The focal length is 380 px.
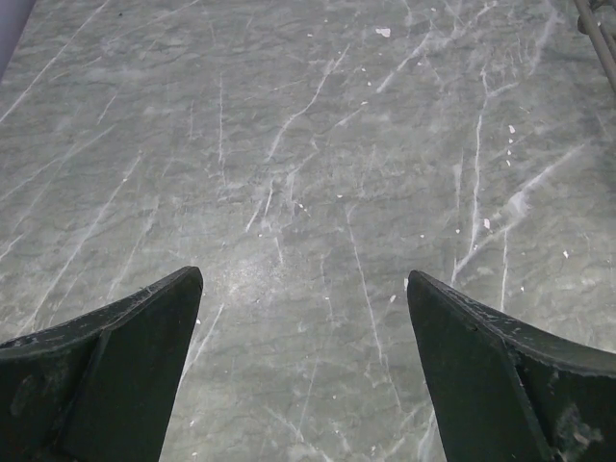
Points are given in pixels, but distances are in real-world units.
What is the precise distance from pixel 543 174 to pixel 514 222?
1.80 inches

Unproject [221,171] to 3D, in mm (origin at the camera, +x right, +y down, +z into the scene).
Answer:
(-60, -43, 265)

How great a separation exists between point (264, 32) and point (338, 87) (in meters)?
0.091

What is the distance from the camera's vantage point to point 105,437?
83 mm

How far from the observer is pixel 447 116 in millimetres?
278

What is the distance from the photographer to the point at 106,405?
0.082m

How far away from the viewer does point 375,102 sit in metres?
0.286

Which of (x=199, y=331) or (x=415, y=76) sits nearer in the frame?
(x=199, y=331)

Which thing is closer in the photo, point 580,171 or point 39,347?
point 39,347

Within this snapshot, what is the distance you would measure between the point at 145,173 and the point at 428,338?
8.82 inches

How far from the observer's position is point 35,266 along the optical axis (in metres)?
0.240

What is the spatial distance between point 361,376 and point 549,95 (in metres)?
0.251

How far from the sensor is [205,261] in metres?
0.237

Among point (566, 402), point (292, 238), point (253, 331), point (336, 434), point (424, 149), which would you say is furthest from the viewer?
point (424, 149)

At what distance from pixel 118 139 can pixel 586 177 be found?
33.3 cm

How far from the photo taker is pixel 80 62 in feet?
1.045

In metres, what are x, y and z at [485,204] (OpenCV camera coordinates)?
(0.117, -0.019, 0.246)

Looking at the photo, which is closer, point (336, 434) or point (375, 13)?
point (336, 434)

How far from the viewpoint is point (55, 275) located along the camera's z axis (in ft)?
0.776

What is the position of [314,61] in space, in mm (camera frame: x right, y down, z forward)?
(6, -141, 307)

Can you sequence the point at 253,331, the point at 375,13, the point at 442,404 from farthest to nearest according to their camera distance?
1. the point at 375,13
2. the point at 253,331
3. the point at 442,404

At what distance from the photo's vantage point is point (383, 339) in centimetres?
21.2

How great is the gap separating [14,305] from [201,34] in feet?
0.837
